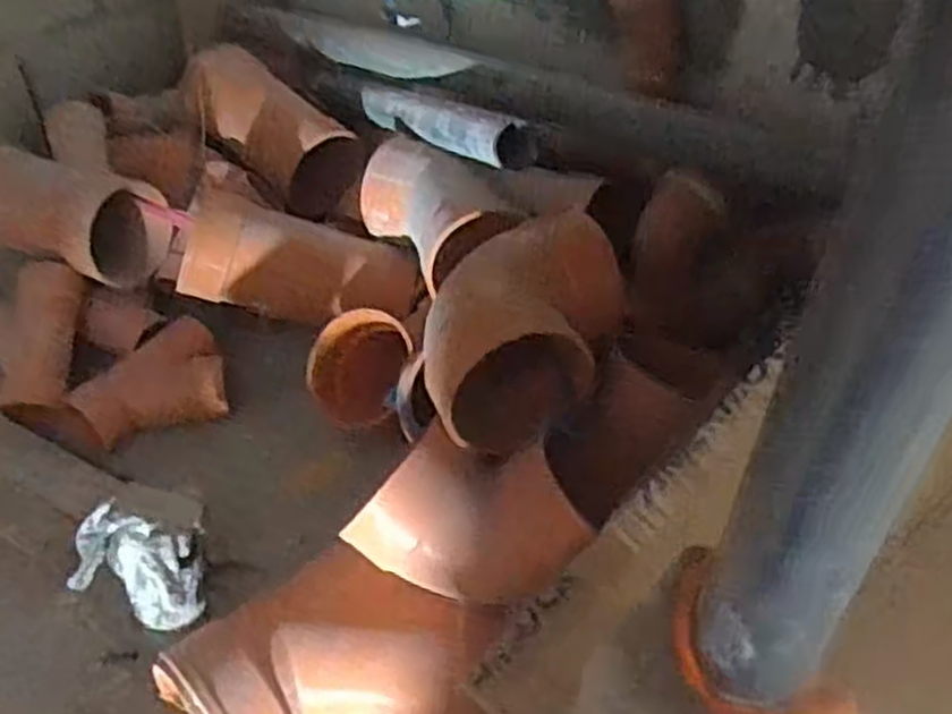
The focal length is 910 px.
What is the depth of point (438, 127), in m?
0.919
